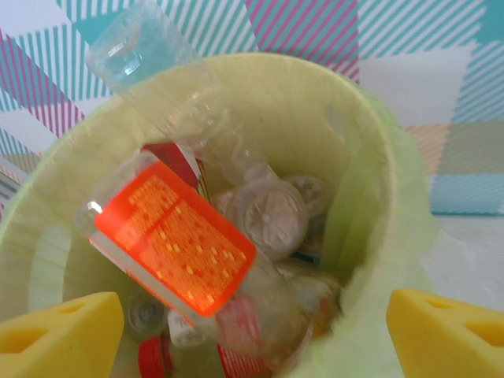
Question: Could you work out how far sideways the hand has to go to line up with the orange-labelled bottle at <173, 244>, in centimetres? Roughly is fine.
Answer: That's 4 centimetres to the left.

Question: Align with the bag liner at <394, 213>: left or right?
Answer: The answer is right.

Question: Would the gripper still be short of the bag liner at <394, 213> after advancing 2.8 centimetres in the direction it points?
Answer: yep

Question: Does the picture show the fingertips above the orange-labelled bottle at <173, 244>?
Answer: Nope.

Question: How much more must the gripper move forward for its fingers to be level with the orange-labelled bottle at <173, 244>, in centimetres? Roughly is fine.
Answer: Something like 6 centimetres.

